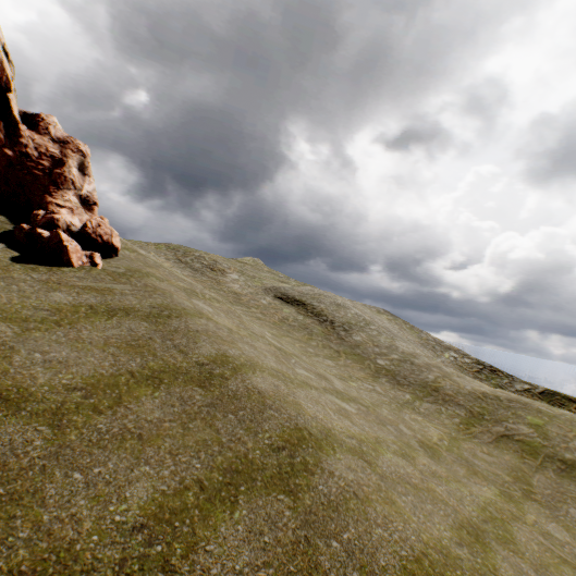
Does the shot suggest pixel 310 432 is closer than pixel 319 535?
No

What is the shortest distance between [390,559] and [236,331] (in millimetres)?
8850

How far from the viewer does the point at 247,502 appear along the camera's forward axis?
613 centimetres

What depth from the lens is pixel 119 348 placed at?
8854 mm

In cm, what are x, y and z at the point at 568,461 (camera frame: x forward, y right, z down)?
(1708, 1380, 849)

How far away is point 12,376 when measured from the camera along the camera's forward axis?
683cm

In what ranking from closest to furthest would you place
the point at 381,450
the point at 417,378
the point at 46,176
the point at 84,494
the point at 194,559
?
the point at 194,559
the point at 84,494
the point at 381,450
the point at 46,176
the point at 417,378

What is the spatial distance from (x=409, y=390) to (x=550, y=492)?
8687 mm

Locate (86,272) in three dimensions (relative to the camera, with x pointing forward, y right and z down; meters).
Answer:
(11.99, -6.82, -0.53)

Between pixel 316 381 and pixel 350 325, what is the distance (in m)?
18.3

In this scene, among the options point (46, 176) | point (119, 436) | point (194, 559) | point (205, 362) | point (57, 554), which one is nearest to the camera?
point (57, 554)

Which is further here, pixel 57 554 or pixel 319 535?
pixel 319 535

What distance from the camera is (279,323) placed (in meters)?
28.8

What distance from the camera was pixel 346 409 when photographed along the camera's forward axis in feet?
42.2

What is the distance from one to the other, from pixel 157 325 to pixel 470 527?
395 inches

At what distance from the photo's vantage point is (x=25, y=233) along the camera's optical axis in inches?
481

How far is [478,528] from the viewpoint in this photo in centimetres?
930

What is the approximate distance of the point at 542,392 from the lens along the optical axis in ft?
131

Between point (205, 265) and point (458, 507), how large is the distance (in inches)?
1365

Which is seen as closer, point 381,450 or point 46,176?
point 381,450

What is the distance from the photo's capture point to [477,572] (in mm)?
7077

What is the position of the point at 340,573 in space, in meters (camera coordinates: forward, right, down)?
(5.54, 0.82, 4.41)

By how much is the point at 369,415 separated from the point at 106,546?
11224 mm
